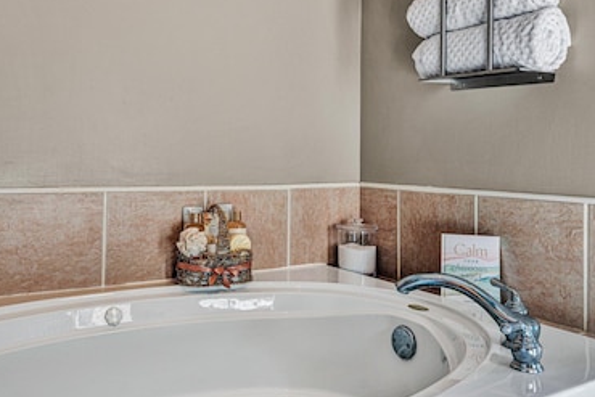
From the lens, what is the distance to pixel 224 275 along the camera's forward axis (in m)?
1.36

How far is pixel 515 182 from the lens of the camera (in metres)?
1.36

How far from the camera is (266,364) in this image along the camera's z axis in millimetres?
1364

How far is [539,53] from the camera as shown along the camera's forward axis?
115cm

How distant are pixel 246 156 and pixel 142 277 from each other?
44 centimetres

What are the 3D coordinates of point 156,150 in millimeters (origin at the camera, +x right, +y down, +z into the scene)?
(-370, -127, 1406)

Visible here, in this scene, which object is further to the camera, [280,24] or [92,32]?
[280,24]

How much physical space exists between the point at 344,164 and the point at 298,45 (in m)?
0.40

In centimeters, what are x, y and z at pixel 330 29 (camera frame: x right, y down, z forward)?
(10, -53, 171)

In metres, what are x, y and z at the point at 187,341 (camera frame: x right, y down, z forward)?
(-0.26, 0.33, 1.29)

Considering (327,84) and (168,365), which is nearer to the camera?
(168,365)

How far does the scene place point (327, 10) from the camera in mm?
1696

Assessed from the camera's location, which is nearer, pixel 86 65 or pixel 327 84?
pixel 86 65

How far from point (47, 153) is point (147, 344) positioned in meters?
0.50

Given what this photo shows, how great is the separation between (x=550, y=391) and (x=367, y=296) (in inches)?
23.9

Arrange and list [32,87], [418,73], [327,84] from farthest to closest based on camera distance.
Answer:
1. [327,84]
2. [418,73]
3. [32,87]

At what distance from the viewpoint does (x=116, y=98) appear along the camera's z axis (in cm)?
134

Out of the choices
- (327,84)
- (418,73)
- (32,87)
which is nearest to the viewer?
(32,87)

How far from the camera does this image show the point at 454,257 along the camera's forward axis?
1391mm

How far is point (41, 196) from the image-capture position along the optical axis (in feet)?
4.08

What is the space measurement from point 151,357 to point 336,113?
919 millimetres

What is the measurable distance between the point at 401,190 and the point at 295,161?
0.32 meters

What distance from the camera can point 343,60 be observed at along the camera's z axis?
1.74m
